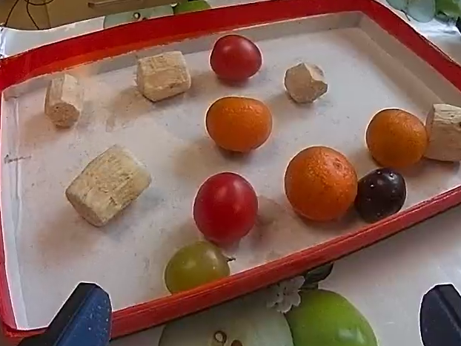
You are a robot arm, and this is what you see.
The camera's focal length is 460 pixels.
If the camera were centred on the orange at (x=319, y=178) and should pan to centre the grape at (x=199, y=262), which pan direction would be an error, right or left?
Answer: right
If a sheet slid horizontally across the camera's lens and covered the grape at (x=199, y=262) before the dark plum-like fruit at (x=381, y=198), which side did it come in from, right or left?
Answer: left
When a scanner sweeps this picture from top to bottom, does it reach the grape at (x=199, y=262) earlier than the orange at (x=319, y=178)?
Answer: no
